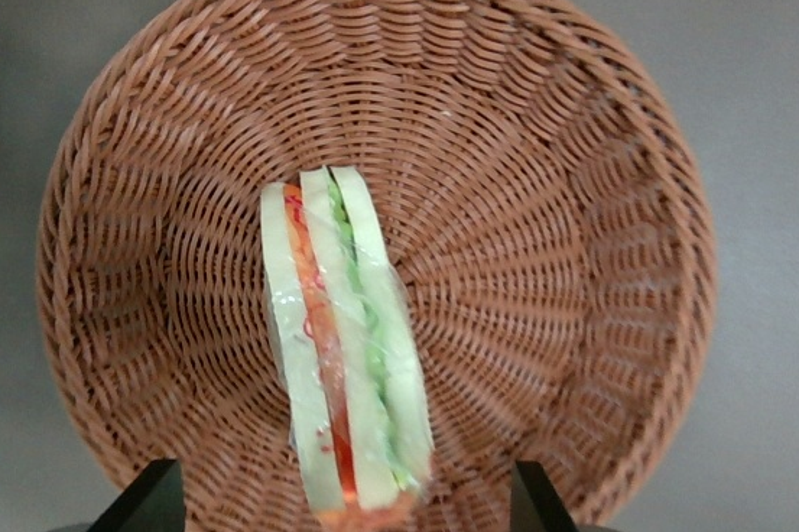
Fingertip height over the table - 13.9 centimetres
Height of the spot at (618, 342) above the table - 3.1 centimetres
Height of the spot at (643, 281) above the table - 3.9 centimetres
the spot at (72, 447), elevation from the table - 0.0 centimetres
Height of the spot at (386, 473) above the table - 12.1 centimetres
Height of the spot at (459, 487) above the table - 1.6 centimetres
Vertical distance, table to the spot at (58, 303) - 5.3 centimetres
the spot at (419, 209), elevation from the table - 1.6 centimetres
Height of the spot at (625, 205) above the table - 3.7 centimetres
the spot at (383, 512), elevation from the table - 12.3 centimetres
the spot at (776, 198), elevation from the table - 0.0 centimetres
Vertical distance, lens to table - 29.1 centimetres
